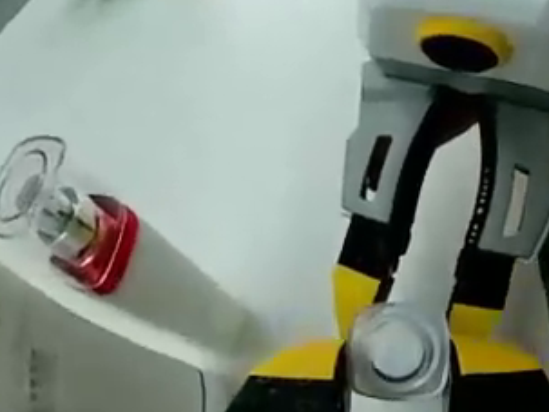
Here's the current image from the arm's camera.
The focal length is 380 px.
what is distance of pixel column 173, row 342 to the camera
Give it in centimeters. 24.7 cm.
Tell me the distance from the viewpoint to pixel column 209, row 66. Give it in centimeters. 39.5 cm.
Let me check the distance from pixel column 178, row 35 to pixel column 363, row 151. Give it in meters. 0.398 m.
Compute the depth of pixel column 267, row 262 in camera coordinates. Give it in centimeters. 25.8 cm.
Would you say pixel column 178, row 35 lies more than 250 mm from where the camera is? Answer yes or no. Yes.
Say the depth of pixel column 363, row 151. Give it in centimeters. 15.0 cm.
